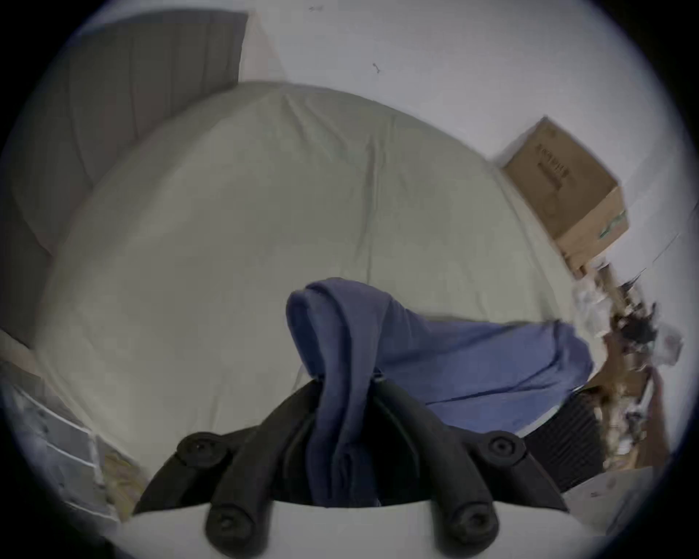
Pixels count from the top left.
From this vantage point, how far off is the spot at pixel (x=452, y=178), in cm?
Roughly 44.7 cm from the viewpoint.
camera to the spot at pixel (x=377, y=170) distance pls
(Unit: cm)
Approximately 34.1 cm.
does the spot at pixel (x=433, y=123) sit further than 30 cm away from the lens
Yes.
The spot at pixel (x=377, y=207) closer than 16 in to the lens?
Yes.
